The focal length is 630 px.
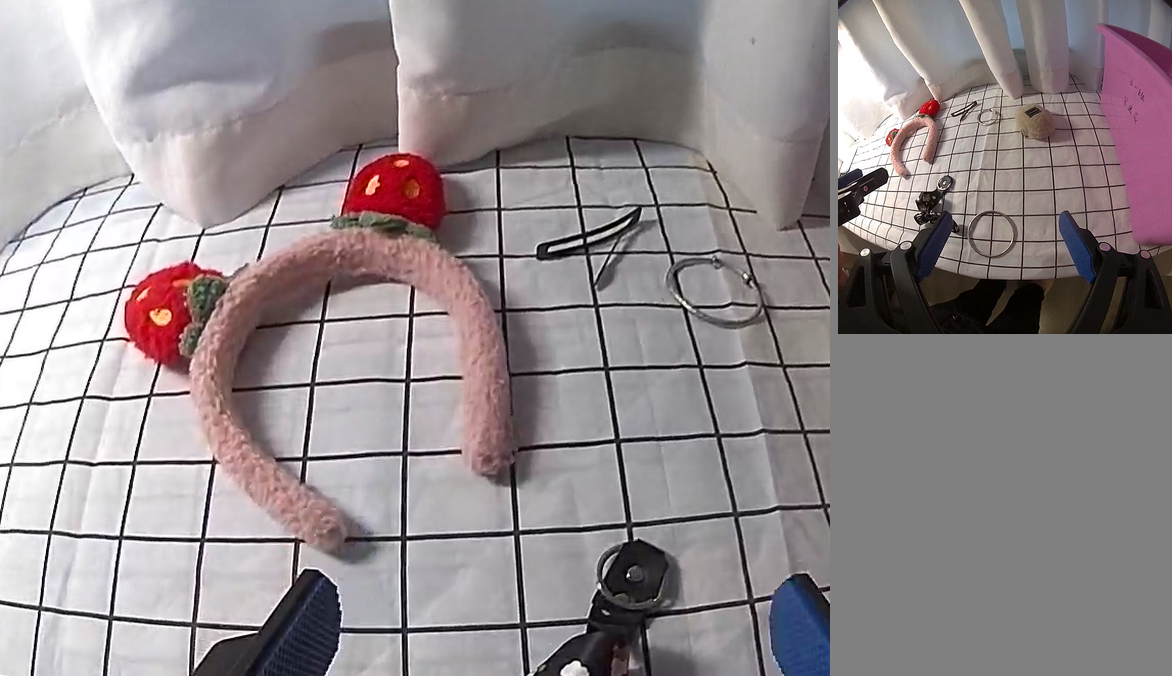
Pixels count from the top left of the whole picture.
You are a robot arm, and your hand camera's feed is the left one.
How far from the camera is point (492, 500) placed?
0.250m

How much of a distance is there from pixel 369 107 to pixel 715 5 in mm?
222

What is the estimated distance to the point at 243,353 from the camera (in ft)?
1.039

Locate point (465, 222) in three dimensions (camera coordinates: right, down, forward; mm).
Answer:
(27, -65, 352)

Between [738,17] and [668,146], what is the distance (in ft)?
0.410

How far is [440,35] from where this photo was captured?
0.968ft

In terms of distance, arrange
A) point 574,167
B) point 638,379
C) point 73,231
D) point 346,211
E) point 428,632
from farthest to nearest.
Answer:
point 73,231, point 574,167, point 346,211, point 638,379, point 428,632

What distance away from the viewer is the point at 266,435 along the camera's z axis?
0.934 feet

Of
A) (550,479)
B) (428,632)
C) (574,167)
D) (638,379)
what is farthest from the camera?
(574,167)

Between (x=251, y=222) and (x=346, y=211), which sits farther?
(x=251, y=222)

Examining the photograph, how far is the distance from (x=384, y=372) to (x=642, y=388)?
12.0 centimetres

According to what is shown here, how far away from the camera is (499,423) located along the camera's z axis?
0.252 m

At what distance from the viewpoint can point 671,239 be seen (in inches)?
12.86

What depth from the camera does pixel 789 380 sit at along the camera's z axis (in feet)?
0.867

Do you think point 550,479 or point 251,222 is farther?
point 251,222

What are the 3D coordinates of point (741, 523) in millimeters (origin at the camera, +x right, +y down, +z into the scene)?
(132, 75, 224)

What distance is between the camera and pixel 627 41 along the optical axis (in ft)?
1.120

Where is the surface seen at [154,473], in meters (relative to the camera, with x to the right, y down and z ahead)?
(-0.128, 0.060, 0.280)

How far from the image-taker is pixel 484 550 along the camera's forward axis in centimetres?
23.7

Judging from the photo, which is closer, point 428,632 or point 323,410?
point 428,632

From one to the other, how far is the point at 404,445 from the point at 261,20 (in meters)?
0.238

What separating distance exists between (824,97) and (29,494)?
456 mm

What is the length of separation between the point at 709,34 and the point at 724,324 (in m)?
0.168
